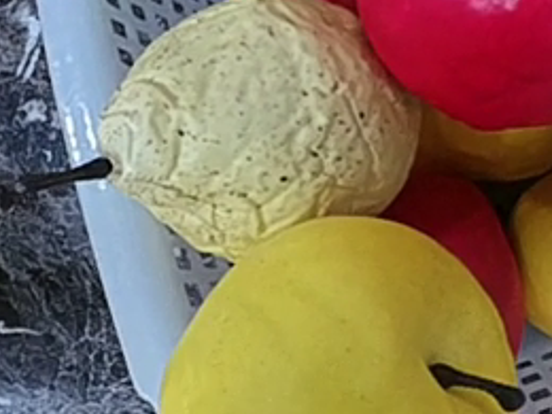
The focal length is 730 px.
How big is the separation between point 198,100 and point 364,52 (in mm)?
41

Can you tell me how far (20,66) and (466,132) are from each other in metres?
0.22

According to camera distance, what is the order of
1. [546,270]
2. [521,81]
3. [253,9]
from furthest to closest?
[546,270]
[253,9]
[521,81]

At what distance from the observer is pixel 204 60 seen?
15.9 centimetres

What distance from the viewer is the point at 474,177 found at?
0.22 meters

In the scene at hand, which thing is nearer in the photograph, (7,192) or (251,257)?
(251,257)

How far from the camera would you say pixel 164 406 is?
5.93 inches

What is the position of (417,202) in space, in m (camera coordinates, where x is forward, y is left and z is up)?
(0.197, -0.039, 0.001)

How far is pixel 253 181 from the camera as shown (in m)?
0.16

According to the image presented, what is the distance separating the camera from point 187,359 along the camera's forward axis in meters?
0.14

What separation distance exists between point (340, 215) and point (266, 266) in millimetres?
21

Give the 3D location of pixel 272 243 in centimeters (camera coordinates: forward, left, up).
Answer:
(15.0, 0.1, -0.7)

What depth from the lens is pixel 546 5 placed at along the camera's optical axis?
0.13m

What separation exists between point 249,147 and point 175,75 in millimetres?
24

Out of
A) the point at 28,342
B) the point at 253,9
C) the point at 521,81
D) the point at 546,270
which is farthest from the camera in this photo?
the point at 28,342

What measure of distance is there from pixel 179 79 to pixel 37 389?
7.76 inches

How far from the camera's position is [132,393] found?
0.29 meters

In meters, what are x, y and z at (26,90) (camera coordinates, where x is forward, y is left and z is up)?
(0.320, 0.116, 0.053)

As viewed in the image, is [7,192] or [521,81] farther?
[7,192]

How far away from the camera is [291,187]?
0.521 feet

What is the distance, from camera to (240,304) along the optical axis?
139 mm

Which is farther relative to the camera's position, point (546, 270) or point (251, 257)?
point (546, 270)
